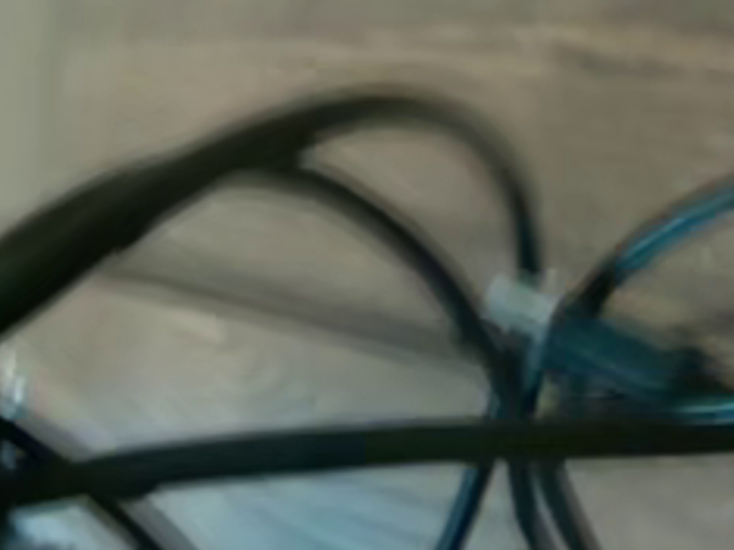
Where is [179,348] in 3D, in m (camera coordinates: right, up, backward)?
(-0.110, -0.043, -0.592)

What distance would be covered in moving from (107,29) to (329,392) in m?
0.437

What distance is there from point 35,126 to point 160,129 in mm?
314

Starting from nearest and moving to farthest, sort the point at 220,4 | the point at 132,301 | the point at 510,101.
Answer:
the point at 510,101
the point at 220,4
the point at 132,301

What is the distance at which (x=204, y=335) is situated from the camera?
56.8 centimetres

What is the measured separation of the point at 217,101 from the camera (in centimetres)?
58.0

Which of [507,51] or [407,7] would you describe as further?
[407,7]

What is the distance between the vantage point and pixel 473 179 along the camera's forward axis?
37.9 cm

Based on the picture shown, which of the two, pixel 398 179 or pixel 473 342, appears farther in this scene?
pixel 398 179

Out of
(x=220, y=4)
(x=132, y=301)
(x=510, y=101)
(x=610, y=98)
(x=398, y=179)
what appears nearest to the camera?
(x=610, y=98)

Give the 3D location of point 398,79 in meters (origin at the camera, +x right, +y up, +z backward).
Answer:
(0.013, 0.082, -0.424)

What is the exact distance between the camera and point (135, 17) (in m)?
0.718

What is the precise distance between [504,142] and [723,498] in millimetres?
145

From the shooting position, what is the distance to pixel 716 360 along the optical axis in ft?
0.929

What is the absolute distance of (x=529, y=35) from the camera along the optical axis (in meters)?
0.358

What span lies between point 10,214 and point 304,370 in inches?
21.59

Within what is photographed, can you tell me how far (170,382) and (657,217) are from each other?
1.209 feet

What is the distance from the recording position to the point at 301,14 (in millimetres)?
503

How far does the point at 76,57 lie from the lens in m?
0.833

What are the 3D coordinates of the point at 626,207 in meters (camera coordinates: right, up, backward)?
(0.079, 0.021, -0.315)

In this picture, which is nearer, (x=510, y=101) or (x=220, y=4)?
(x=510, y=101)

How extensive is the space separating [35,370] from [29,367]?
0.93 inches

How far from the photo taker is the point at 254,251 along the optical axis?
524mm
